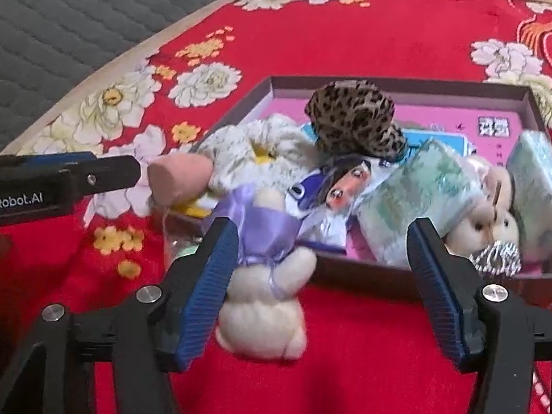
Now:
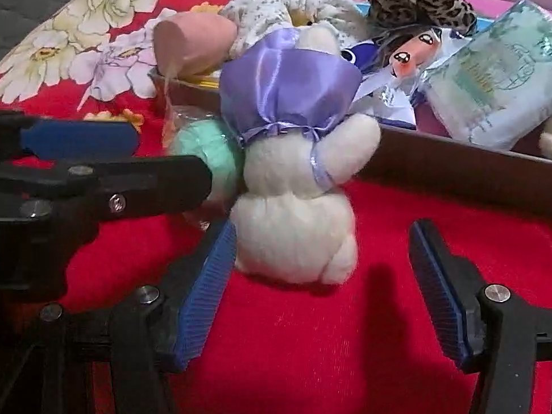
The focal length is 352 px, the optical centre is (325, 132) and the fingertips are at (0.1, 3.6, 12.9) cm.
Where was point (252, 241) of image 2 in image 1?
[234, 332]
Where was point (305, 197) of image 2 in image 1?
[267, 304]
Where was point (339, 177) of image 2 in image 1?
[289, 291]
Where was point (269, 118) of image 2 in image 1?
[239, 255]
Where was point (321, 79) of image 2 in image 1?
[272, 229]
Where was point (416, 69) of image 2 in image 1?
[350, 198]
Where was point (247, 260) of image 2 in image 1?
[231, 342]
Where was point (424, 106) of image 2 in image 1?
[356, 228]
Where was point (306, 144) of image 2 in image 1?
[266, 270]
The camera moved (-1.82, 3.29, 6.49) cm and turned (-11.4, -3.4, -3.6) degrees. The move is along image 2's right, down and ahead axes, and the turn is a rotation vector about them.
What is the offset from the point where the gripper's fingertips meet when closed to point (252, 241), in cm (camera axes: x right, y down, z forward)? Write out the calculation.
Match in image 1: (234, 332)
Lens distortion: too large to triangulate
Depth by eye ≈ 13.1 cm
Right of the camera ≈ -2.8 cm
Down from the camera ≈ 4.3 cm
Offset = (right, down, depth) - fingertips = (-2.8, 4.3, 13.1) - (0.1, 3.6, 12.9) = (-2.9, 0.7, 0.2) cm
Is that point where the fingertips would close? maybe
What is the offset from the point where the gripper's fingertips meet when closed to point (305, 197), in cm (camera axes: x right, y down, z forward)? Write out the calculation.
Match in image 1: (267, 304)
Lens distortion: too large to triangulate
Depth by eye ≈ 12.8 cm
Right of the camera = (x - centre x) * depth / focal length = (305 - 325) * 12.8 / 352 = -0.7 cm
Down from the camera = (y - centre y) * depth / focal length = (197 - 132) * 12.8 / 352 = 2.4 cm
Offset = (right, down, depth) - fingertips = (-0.7, 2.4, 12.8) - (0.1, 3.6, 12.9) = (-0.8, -1.2, -0.1) cm
Is that point where the fingertips would close? maybe
